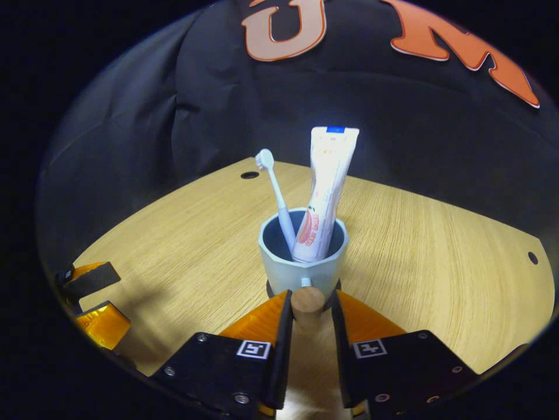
[INFO] larger camera distance the point at x=230, y=322 or the point at x=407, y=181: The point at x=407, y=181.
[INFO] distance camera to the point at x=225, y=301: 21.3 centimeters.
[INFO] farther from viewpoint the point at x=188, y=189 vs the point at x=384, y=160: The point at x=188, y=189.
[INFO] more distant: the point at x=365, y=226 or the point at x=241, y=163: The point at x=241, y=163.
